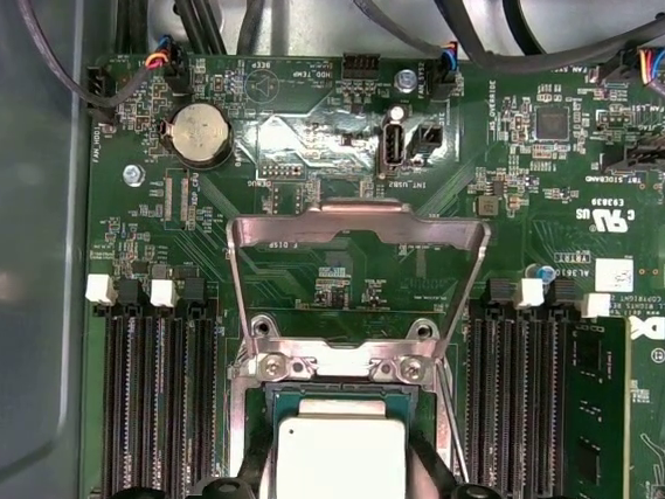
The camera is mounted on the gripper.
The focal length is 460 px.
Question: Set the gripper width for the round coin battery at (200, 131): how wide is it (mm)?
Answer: 23 mm

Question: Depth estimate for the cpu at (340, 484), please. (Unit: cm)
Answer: 14.9 cm

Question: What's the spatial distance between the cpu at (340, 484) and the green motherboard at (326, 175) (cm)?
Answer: 10.4 cm

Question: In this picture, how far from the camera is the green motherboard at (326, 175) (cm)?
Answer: 16.4 cm

